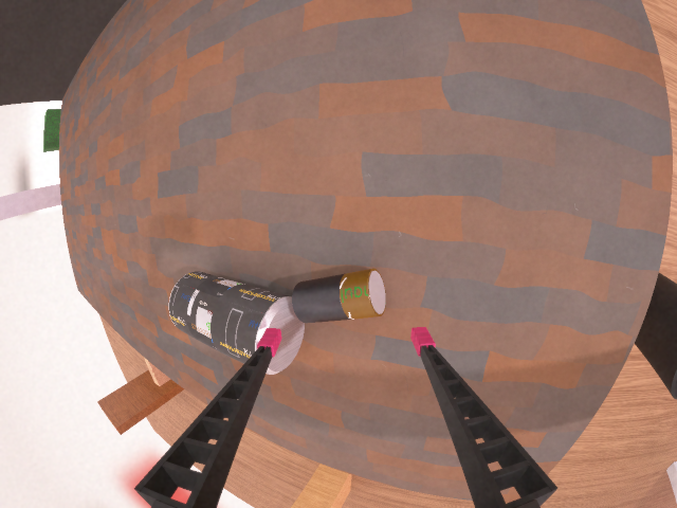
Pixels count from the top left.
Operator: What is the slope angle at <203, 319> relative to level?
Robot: 23°
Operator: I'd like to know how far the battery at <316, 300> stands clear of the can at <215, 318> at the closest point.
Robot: 0.3 inches
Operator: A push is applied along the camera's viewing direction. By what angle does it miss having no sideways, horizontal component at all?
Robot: 29°
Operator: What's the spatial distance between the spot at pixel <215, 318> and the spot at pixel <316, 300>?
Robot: 3.3 inches
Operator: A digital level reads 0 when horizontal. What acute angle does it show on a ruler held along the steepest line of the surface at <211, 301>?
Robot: 52°
